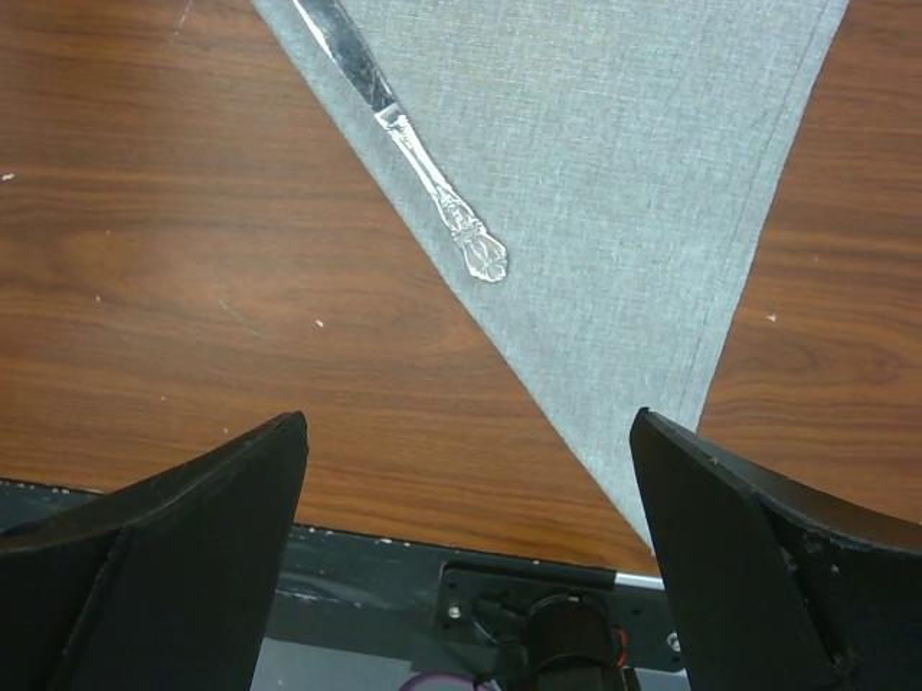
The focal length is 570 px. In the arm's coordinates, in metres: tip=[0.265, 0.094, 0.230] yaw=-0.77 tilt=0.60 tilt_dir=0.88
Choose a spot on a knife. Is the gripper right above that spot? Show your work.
Knife: at (343, 32)
Spot straight below the gripper: (488, 287)
Error right in the image ≈ -0.082 m
Error up in the image ≈ 0.145 m
Image right, in the arm's axes = (cos(yaw), sin(yaw)) = (cos(-0.77), sin(-0.77)) = (0.718, -0.696)
Image up, in the arm's axes = (-sin(yaw), cos(yaw)) = (0.696, 0.718)
Move = error right × image right + error up × image up = -0.082 × (0.718, -0.696) + 0.145 × (0.696, 0.718) = (0.042, 0.161) m
Target = tip + move = (0.265, 0.094) + (0.042, 0.161) = (0.307, 0.255) m
Distance to move = √(0.042² + 0.161²) = 0.166 m
Lined up (within 0.02 m)? 0.166 ≥ 0.02, so no
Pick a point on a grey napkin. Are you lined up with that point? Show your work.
Grey napkin: at (612, 133)
Spot straight below the gripper: (488, 287)
Error right in the image ≈ 0.071 m
Error up in the image ≈ 0.091 m
Image right, in the arm's axes = (cos(yaw), sin(yaw)) = (cos(-0.77), sin(-0.77)) = (0.718, -0.696)
Image up, in the arm's axes = (-sin(yaw), cos(yaw)) = (0.696, 0.718)
Move = error right × image right + error up × image up = 0.071 × (0.718, -0.696) + 0.091 × (0.696, 0.718) = (0.114, 0.016) m
Target = tip + move = (0.265, 0.094) + (0.114, 0.016) = (0.379, 0.110) m
Distance to move = √(0.114² + 0.016²) = 0.115 m
Lined up (within 0.02 m)? 0.115 ≥ 0.02, so no
